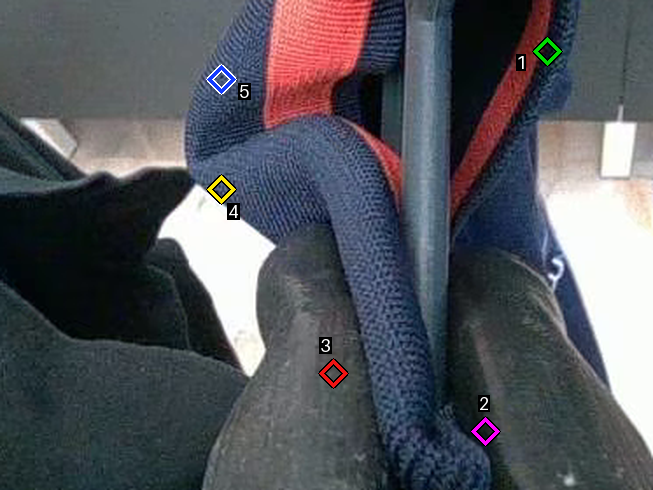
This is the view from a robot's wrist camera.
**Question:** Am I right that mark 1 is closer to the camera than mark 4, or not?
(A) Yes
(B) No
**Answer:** (A) Yes

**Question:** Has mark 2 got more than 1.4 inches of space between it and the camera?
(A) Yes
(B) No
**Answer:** (A) Yes

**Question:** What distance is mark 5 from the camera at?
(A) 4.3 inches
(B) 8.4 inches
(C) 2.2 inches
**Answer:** (A) 4.3 inches

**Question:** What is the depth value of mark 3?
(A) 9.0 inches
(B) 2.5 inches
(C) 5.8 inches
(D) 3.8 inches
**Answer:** (B) 2.5 inches

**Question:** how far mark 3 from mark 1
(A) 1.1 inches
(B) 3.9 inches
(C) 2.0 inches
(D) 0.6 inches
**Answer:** (C) 2.0 inches

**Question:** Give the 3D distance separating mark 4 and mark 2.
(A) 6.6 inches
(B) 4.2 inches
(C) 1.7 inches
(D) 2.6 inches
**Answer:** (D) 2.6 inches

